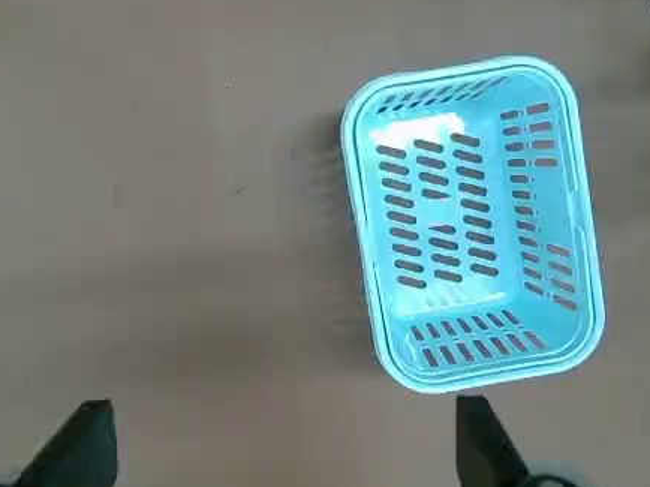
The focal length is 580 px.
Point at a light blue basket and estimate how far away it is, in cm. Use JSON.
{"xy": [465, 155], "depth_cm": 63.4}
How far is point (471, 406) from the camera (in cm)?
13.0
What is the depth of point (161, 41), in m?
0.623
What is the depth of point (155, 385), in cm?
64.5
